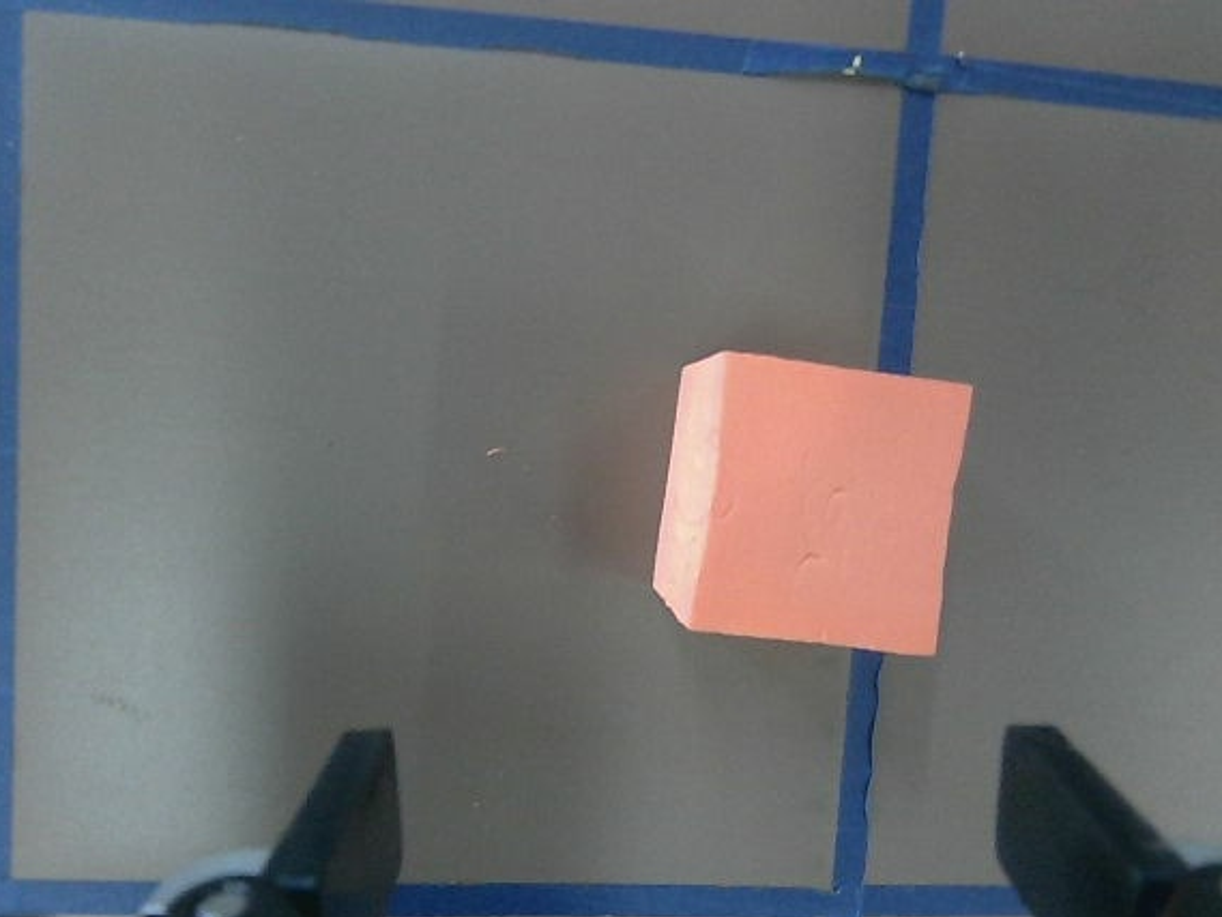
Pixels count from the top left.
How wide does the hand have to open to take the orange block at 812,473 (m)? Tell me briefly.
Somewhere near 0.073 metres.
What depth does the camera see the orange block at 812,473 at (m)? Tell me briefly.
About 0.224 metres.
